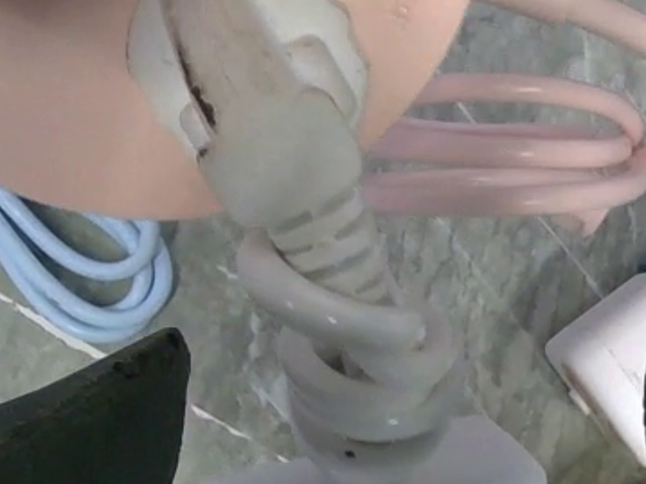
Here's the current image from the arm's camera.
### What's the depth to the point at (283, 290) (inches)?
4.0 in or so.

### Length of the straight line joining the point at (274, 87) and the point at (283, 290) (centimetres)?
2.5 cm

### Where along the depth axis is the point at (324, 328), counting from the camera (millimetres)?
103 mm from the camera.

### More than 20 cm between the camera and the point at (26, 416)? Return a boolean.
false

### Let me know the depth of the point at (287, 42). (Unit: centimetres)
Its depth is about 10.2 cm.

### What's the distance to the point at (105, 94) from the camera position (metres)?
That's 0.116 m.

